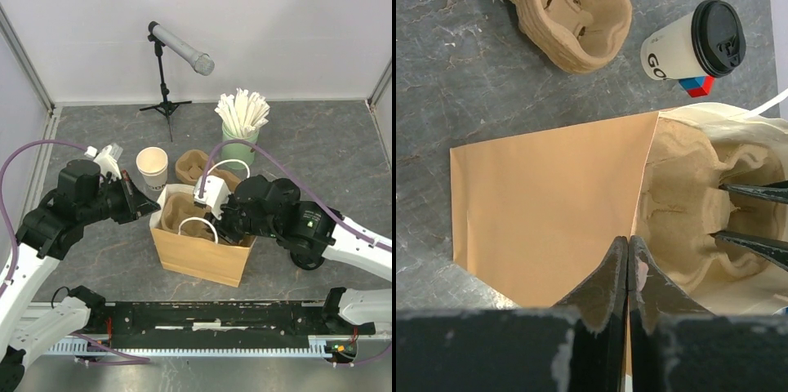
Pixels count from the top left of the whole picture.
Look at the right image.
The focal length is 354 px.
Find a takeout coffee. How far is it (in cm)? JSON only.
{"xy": [693, 42], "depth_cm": 40.5}
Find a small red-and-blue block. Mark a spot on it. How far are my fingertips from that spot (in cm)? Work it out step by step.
Where the fingertips would meet: pixel (628, 241), depth ≈ 14.9 cm
Small red-and-blue block: pixel (697, 86), depth ≈ 53.8 cm
Ahead = object depth - fingertip depth = 53.8 - 14.9 = 38.9 cm
Right of the fingertips ≈ 10.0 cm
Down from the fingertips ≈ -18.8 cm
Straight-line distance = sqrt(ahead^2 + right^2 + down^2) = sqrt(38.9^2 + 10.0^2 + (-18.8)^2) = 44.3 cm
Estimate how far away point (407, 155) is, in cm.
31.3
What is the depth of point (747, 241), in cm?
23.0
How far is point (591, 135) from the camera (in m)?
0.172
